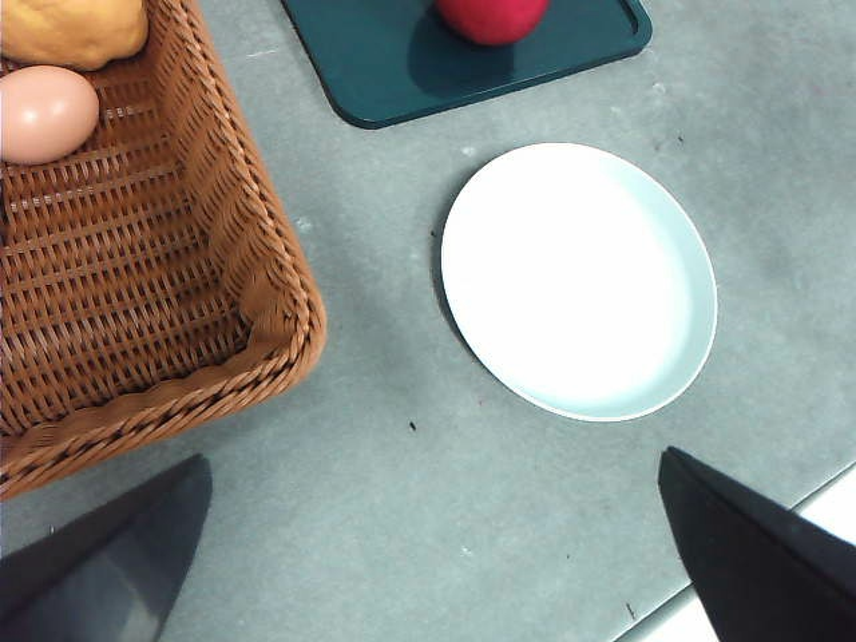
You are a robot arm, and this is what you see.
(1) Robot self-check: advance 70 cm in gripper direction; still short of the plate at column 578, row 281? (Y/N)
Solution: N
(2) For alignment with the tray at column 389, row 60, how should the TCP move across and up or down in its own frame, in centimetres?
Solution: Left: 3.4 cm and up: 9.2 cm
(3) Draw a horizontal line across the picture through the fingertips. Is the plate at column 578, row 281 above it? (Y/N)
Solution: Y
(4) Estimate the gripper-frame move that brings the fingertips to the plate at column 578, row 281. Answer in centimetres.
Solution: Right: 9.0 cm, down: 4.3 cm and forward: 27.4 cm
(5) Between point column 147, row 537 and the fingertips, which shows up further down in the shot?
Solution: Point column 147, row 537
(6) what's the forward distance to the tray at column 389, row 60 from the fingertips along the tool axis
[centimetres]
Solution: 34.6 cm
